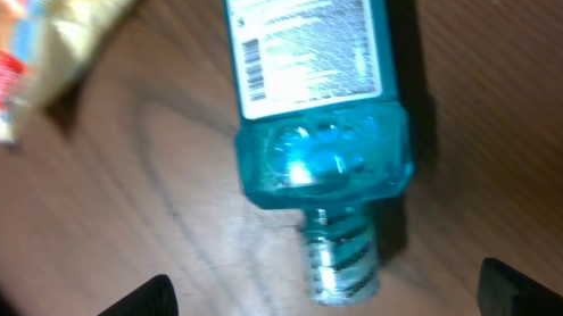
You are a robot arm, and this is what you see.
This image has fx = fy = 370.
**Question:** I'm trying to figure out the layout here. Is the packet on the left or the right of the bottle in the photo?
**Answer:** left

**Question:** one word, left or right: which side of the white label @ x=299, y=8 is the packet on in the picture?
**Answer:** left

**Question:** On the screen, to get to the packet, which vertical direction does the bottle need to take?
**Answer:** up

**Question:** The bottle remains still. In the picture, must the white label travel down or up to get to it?
**Answer:** down

